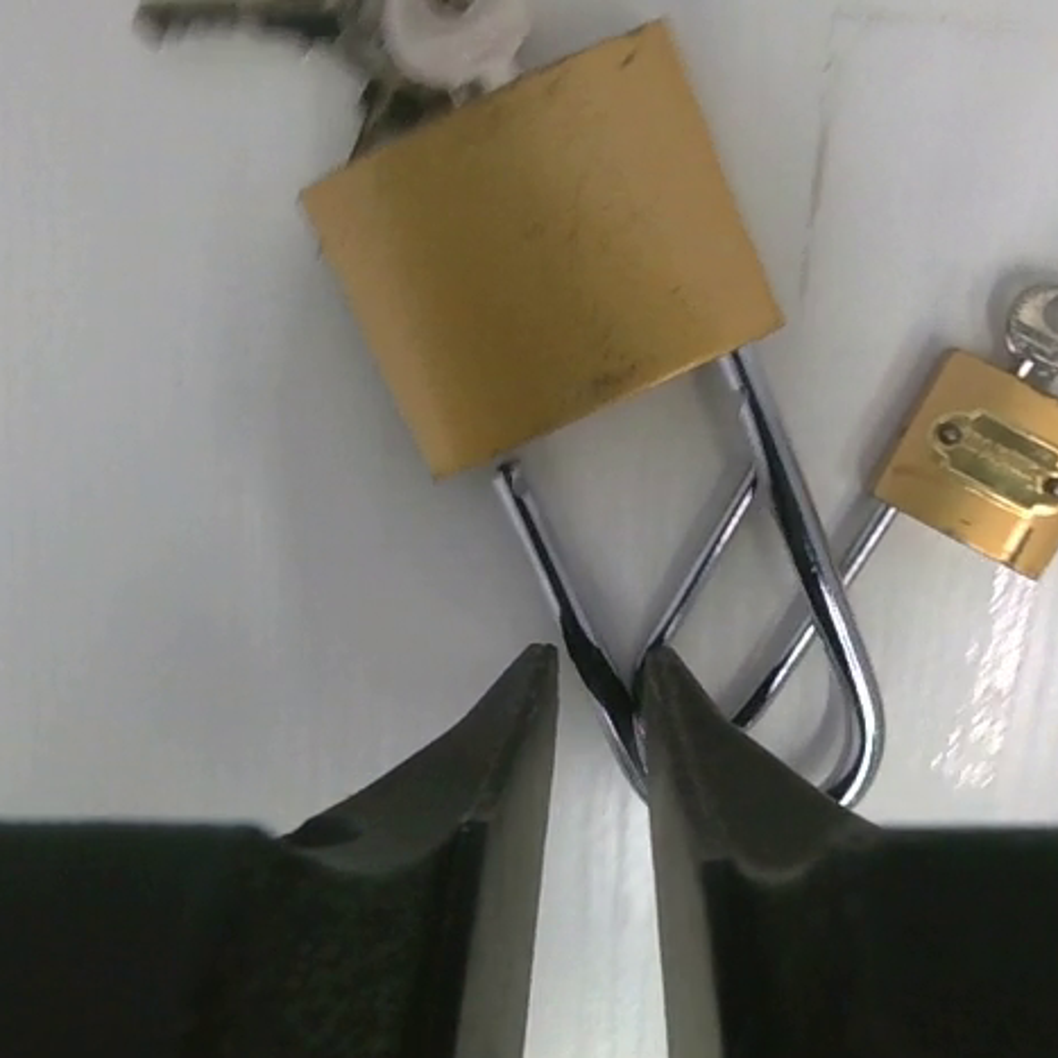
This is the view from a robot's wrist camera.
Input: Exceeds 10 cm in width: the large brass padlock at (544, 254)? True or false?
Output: False.
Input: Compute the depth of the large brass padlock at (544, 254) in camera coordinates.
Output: Roughly 11.6 cm.
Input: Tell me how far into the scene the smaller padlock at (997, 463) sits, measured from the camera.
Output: Roughly 12.9 cm.
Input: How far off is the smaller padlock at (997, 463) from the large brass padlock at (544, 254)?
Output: Roughly 7.2 cm.
